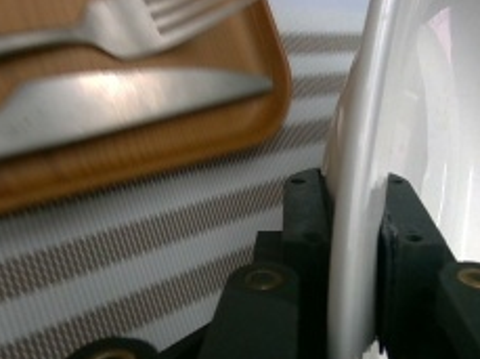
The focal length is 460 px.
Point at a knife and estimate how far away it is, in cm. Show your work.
Position in the image: (63, 110)
Edge pixels: (52, 78), (67, 142)
Span in the image = √((67 − 52)² + (142 − 78)²) = 66 px
Actual span ≈ 2.1 cm
Depth = focal length × actual span ÷ span in the image = 460 × 2.1 ÷ 66 = 14.6 cm
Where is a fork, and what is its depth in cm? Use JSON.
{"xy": [145, 17], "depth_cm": 17.0}
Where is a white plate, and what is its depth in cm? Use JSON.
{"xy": [439, 122], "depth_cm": 18.1}
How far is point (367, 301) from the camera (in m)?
0.078
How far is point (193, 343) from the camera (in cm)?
6.7
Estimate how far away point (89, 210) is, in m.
0.147
